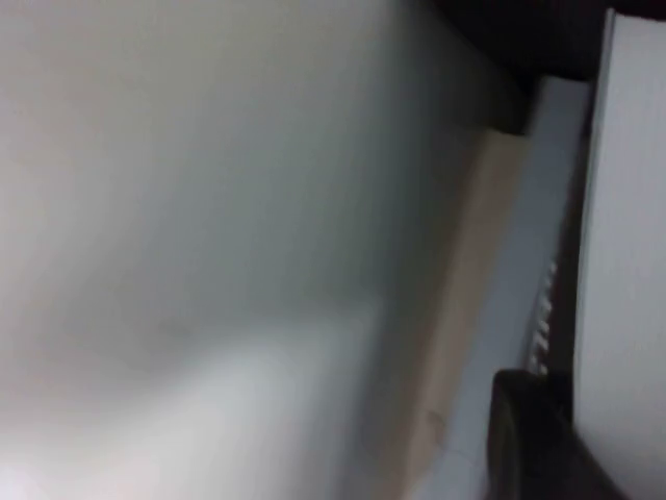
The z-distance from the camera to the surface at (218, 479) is 139 mm.
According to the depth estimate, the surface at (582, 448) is 84 mm from the camera.
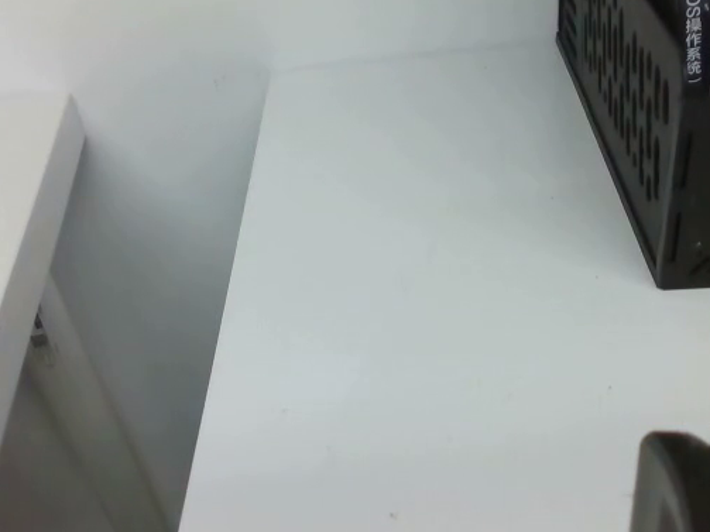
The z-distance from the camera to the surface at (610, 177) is 465 mm.
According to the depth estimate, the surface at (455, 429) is 342 mm from the camera.
